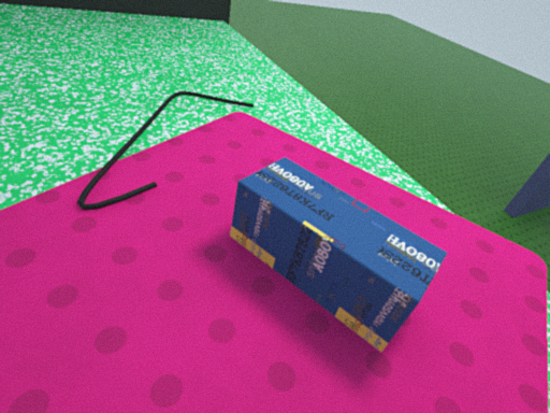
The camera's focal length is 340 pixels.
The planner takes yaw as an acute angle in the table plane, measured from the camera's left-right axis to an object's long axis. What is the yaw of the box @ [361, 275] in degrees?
~39°.
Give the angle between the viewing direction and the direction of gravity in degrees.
~51°.
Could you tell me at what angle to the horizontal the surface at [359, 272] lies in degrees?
~90°.
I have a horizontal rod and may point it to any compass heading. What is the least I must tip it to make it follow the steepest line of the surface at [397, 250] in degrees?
~0°.
